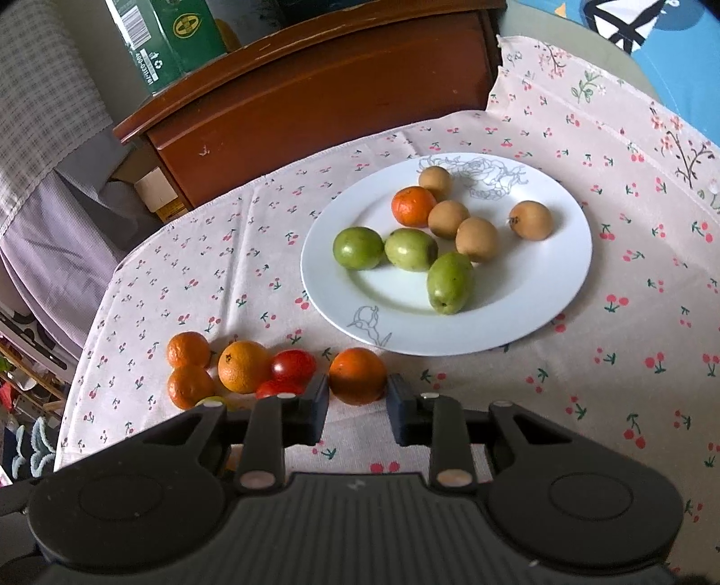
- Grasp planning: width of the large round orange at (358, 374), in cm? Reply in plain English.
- The breadth of the large round orange at (358, 374) is about 2.5 centimeters.
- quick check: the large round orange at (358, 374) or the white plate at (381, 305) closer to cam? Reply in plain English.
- Of the white plate at (381, 305) and the large round orange at (358, 374), the one nearer the lens is the large round orange.
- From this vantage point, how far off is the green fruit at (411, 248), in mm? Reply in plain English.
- The distance from the camera to the green fruit at (411, 248) is 195 millimeters.
